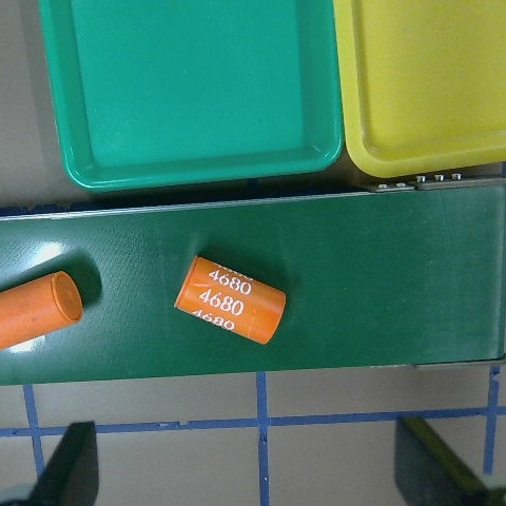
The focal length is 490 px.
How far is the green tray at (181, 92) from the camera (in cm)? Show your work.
Real size ≈ 24.8 cm
Edges: (52, 97), (337, 74)
Apparent size = √((337 - 52)² + (97 - 74)²) = 286 px
Distance = focal length · real size / apparent size = 490 · 24.8 / 286 = 42.5 cm
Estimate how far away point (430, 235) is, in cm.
40.1
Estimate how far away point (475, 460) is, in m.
0.522
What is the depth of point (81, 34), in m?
0.437
